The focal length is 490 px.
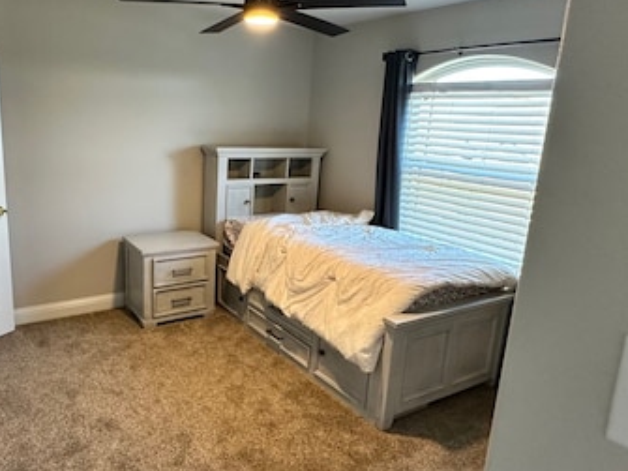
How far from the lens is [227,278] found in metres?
3.69

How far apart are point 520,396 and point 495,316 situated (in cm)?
228

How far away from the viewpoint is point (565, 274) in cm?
69

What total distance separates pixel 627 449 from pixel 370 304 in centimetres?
193

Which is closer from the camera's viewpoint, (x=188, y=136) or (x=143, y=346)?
(x=143, y=346)

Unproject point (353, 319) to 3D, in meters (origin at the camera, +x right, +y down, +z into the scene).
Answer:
(0.18, 0.43, 2.62)

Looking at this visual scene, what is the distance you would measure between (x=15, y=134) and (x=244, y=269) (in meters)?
1.80

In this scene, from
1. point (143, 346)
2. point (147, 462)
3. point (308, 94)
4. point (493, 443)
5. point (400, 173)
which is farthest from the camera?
point (308, 94)

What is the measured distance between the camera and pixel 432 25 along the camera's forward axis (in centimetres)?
359

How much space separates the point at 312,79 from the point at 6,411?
3.51 m

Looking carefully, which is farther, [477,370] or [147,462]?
[477,370]

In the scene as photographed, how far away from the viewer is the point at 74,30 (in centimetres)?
315

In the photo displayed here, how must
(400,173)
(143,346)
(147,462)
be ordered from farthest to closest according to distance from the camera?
(400,173)
(143,346)
(147,462)

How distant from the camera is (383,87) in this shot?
387 centimetres

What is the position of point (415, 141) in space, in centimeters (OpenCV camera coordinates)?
(72, -70, 382)

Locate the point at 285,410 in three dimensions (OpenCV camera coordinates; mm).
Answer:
(-170, 930, 2666)

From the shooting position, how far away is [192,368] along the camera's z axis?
9.73 feet

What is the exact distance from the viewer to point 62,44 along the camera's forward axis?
3117 mm

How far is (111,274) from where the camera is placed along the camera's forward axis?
3.69 m

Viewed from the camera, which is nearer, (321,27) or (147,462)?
(147,462)

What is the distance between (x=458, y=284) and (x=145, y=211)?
2.38m

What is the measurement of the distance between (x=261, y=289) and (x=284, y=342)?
37 centimetres

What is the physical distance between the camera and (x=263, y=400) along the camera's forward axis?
2.72m
